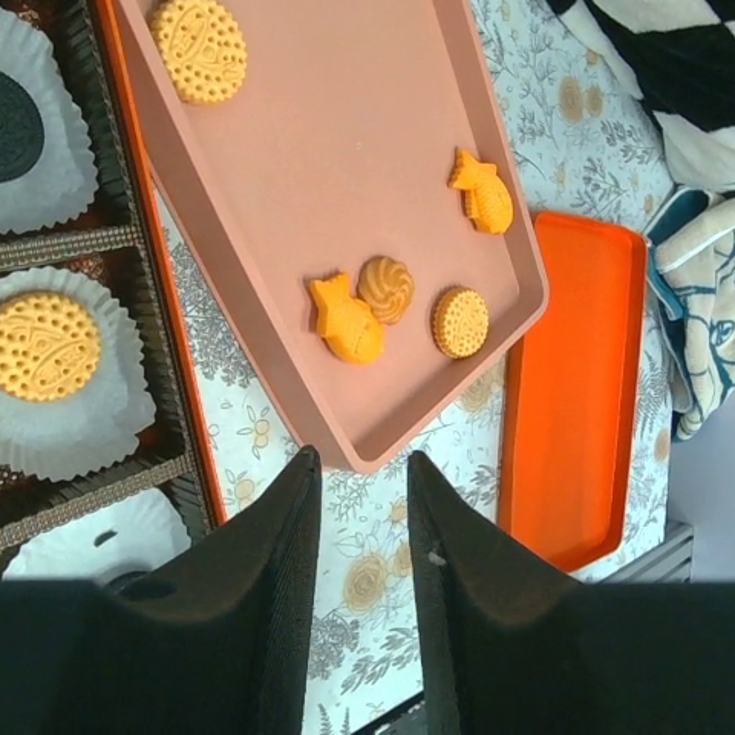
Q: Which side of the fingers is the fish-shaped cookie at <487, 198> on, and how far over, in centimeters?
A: Right: 7.8 centimeters.
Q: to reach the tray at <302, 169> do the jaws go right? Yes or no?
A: No.
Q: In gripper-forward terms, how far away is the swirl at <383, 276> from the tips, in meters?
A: 0.220 meters.
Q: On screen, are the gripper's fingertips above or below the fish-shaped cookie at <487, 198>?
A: Below.
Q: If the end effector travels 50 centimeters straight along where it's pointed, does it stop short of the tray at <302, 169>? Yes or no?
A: No.
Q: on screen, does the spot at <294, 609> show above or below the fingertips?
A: Below.
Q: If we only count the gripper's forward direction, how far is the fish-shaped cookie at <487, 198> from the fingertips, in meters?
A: 0.297 meters.
